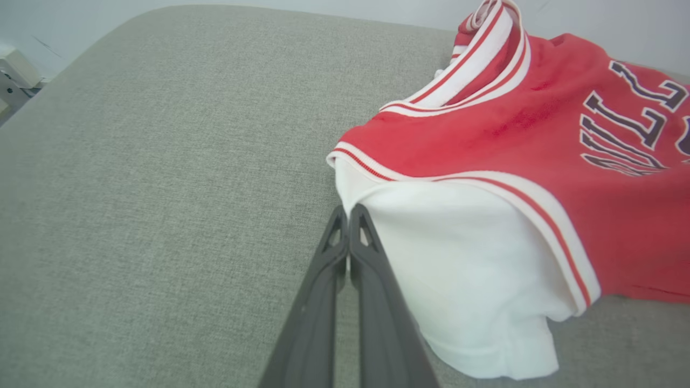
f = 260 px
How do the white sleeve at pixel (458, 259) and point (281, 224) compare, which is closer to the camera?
white sleeve at pixel (458, 259)
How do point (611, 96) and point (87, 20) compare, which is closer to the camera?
point (611, 96)
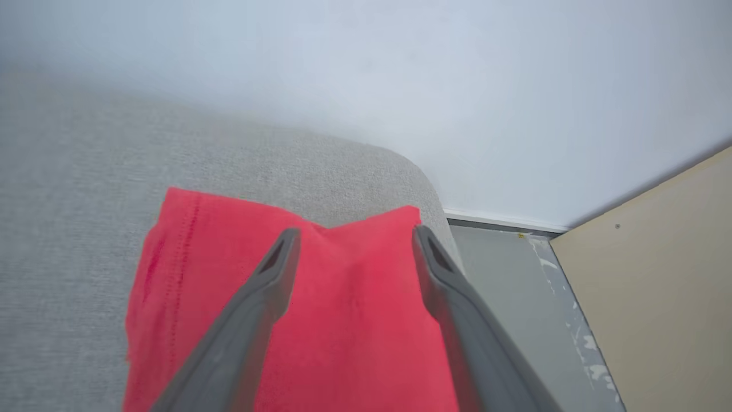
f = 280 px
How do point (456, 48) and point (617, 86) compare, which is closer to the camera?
point (456, 48)
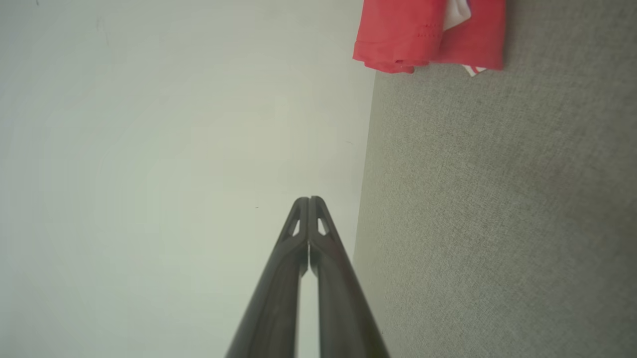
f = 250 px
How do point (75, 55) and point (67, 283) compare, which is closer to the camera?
point (75, 55)
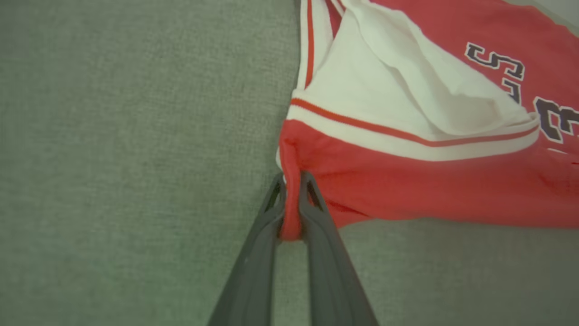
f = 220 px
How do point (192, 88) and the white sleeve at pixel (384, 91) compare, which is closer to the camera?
point (192, 88)
